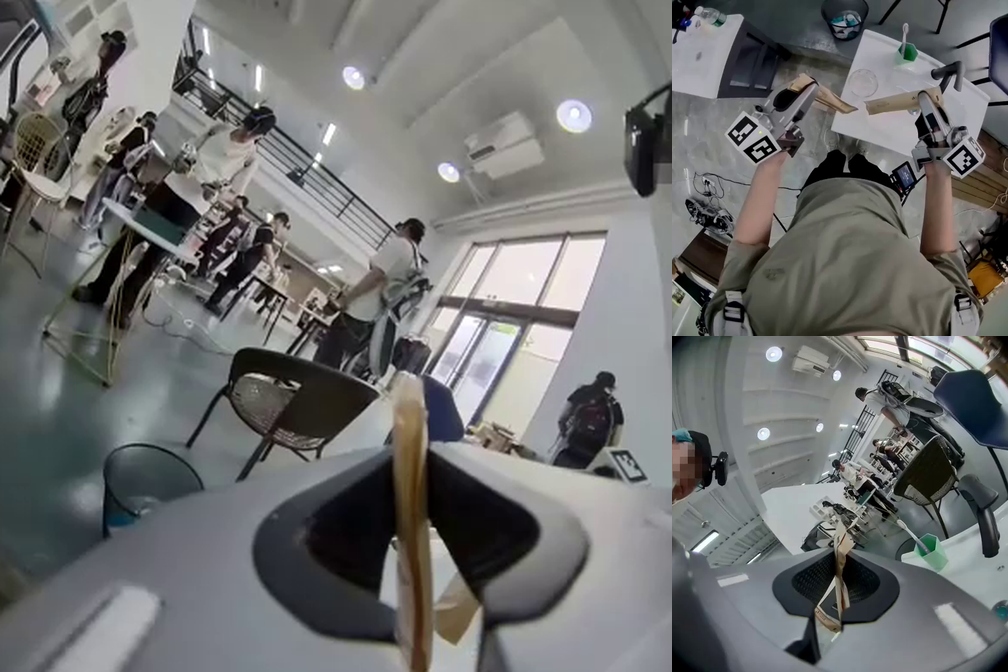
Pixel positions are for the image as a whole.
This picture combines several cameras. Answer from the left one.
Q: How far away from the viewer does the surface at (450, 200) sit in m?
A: 5.59
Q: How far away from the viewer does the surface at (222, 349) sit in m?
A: 2.42
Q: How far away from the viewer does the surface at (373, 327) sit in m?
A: 1.69
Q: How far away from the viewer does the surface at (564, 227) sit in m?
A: 3.14
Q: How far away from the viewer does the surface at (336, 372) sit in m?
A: 0.75
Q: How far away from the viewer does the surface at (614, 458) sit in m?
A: 0.18
